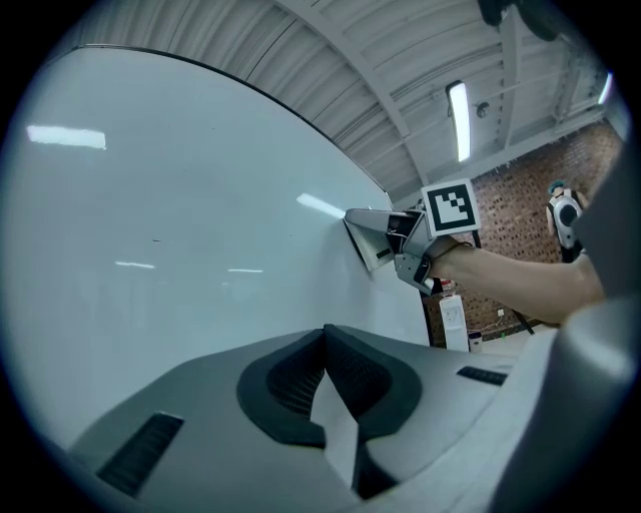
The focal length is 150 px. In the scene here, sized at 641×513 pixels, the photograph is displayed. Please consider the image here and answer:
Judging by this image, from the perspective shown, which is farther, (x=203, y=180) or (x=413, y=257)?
(x=413, y=257)

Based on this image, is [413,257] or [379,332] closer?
[413,257]

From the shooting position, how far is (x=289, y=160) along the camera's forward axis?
0.723 ft

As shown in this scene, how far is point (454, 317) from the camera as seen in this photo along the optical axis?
5.073 feet

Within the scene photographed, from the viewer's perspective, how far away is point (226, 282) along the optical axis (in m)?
0.109

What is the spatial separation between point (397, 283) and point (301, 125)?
479mm

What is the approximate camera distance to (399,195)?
2595 millimetres

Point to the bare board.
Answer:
(151, 231)

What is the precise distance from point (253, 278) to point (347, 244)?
0.563ft

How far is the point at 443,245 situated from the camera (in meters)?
0.167

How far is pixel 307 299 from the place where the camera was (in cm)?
16.2

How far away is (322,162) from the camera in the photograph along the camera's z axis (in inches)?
11.87

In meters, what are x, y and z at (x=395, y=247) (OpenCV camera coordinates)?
(0.130, -0.011, 0.254)

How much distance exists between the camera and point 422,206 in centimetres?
18.8

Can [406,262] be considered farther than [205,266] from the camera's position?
Yes

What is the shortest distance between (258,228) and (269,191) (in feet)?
0.184

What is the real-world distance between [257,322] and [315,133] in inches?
17.44

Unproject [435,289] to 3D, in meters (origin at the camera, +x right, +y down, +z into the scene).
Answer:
(1.338, 0.414, 1.522)
